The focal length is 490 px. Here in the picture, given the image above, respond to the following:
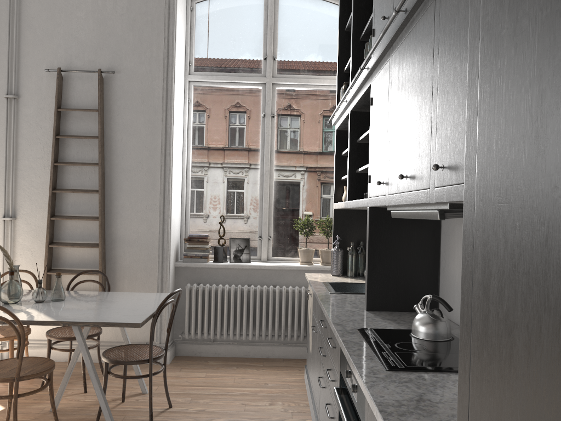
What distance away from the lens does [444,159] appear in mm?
1520

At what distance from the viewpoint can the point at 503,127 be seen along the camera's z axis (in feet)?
2.31

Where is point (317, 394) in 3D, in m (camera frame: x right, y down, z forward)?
(0.25, 1.22, 3.30)

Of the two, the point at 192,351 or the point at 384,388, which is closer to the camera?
the point at 384,388

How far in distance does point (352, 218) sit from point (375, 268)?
5.34 feet

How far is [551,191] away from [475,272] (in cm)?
24

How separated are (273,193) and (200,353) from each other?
1808 millimetres

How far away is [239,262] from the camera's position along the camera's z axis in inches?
197

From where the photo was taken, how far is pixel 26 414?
11.3 feet

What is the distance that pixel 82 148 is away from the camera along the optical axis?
466 cm

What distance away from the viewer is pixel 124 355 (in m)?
3.44

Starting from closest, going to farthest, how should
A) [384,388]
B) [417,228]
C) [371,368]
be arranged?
[384,388], [371,368], [417,228]

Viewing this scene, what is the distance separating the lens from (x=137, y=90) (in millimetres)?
4660

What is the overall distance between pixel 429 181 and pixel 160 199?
11.1 feet

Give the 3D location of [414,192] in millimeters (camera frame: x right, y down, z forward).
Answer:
(507, -83, 1839)

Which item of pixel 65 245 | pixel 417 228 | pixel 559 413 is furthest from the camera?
pixel 65 245

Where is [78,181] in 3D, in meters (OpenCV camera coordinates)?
(-1.94, -0.32, 4.66)

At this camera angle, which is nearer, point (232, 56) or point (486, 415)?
point (486, 415)

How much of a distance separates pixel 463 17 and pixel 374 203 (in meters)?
1.28

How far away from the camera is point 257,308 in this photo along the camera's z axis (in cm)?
478

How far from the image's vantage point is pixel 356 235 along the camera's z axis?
4.31 meters

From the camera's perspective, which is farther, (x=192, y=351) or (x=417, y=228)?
(x=192, y=351)

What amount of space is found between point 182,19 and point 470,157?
4723 millimetres
